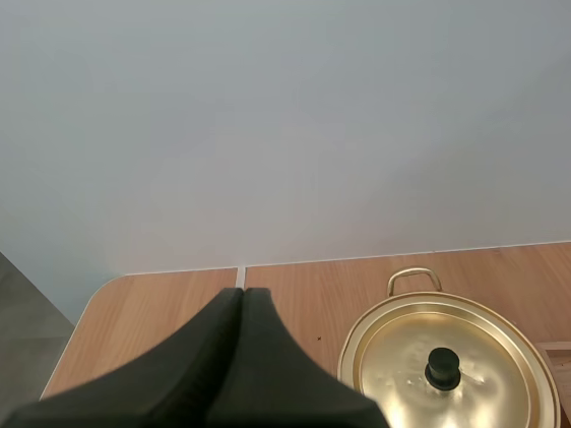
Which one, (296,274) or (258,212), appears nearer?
(258,212)

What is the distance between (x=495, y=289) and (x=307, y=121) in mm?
301

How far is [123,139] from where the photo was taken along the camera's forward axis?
42.7 cm

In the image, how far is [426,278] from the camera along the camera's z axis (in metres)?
0.499

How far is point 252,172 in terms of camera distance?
1.479ft

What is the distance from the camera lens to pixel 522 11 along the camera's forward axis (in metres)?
0.324

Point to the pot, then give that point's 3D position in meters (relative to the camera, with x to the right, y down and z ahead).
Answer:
(450, 370), at (0.129, 0.122, 0.309)

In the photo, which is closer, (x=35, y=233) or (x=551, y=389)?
(x=551, y=389)

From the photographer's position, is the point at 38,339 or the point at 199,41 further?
the point at 38,339

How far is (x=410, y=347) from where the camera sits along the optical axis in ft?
1.169

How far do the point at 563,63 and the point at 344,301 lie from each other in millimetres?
335

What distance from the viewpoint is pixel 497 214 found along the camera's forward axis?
0.477 metres

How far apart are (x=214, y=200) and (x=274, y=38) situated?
0.210 m

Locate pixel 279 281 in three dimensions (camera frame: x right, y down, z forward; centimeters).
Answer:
(-0.7, 9.0, 53.3)

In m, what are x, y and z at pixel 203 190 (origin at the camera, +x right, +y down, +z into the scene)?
(-0.097, -0.028, 0.472)

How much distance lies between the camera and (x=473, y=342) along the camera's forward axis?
35.2 cm

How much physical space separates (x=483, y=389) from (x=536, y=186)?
25.1 cm

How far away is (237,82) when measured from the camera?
378mm
